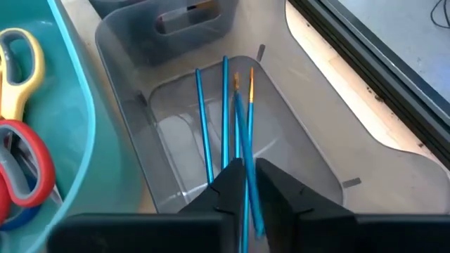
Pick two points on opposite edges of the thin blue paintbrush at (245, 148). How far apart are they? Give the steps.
Physical size ~ 14.7 cm
Edges: (234, 77), (260, 236)
Size in pixels = sqrt((260 - 234)**2 + (236 - 77)**2) = 161 px
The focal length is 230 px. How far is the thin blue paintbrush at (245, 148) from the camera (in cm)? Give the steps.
Depth = focal length * physical size / size in pixels = 230 * 14.7 / 161 = 21.0 cm
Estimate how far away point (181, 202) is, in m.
0.185
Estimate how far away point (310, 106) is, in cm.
19.4
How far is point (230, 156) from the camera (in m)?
0.201
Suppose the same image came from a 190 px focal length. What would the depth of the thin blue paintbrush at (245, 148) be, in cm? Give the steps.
Depth = focal length * physical size / size in pixels = 190 * 14.7 / 161 = 17.3 cm
